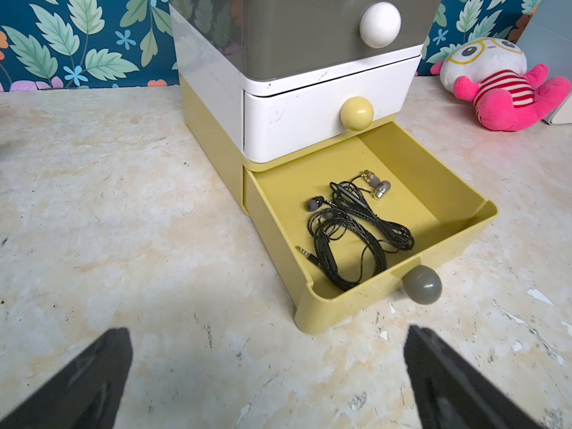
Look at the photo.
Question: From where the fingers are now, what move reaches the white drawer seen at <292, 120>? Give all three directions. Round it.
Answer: Shift 1 inch to the right, 1 inch up and 7 inches forward.

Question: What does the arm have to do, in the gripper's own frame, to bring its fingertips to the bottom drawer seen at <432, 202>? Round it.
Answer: Using the gripper's own axes, the move from the fingertips to the bottom drawer seen at <432, 202> is 7 inches right, 3 inches down and 8 inches forward.

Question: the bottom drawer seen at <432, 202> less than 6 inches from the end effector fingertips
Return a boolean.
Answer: False

